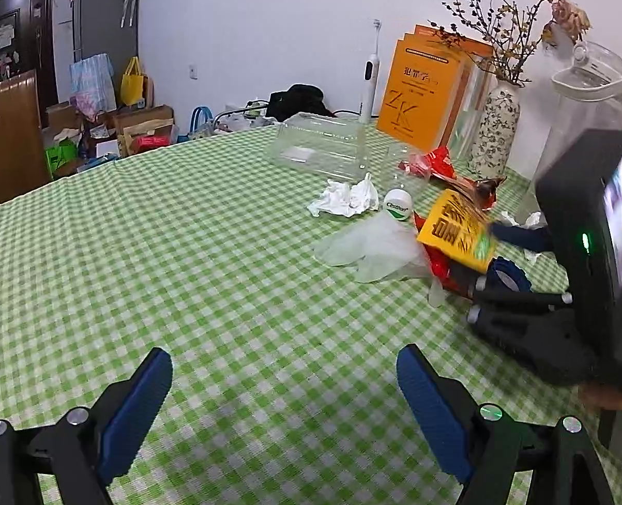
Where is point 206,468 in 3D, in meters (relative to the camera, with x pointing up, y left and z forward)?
(-0.111, 0.052, 0.130)

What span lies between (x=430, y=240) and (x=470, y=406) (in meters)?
0.171

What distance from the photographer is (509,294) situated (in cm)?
17.5

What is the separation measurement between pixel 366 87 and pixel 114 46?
2453 millimetres

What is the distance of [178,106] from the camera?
1700 millimetres

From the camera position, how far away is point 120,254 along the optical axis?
0.799 feet

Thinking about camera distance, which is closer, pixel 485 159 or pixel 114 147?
pixel 485 159

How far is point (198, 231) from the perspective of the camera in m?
0.282

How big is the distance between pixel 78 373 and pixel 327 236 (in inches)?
9.40

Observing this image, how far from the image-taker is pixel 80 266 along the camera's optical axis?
223 mm

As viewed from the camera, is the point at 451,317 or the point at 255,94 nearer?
the point at 451,317

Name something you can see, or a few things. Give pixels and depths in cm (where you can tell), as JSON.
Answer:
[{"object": "clear plastic box", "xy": [324, 142]}, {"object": "green checked tablecloth", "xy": [133, 282], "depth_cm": 22.1}, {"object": "white bottle cap", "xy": [397, 205], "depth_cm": 32.8}, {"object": "red wrapper", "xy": [430, 163], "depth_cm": 44.7}, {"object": "clear plastic glove", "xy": [370, 246]}, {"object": "yellow snack packet", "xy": [458, 235], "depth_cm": 23.4}]

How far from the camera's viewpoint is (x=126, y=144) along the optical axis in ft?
4.691

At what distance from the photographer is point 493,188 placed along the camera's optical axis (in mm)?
384

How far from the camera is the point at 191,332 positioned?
19.5 cm

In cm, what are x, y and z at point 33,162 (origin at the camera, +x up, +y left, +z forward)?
(28.5, 82.8, 66.0)

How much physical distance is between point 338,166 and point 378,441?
360mm

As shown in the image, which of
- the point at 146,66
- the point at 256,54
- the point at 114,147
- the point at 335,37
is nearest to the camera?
the point at 335,37
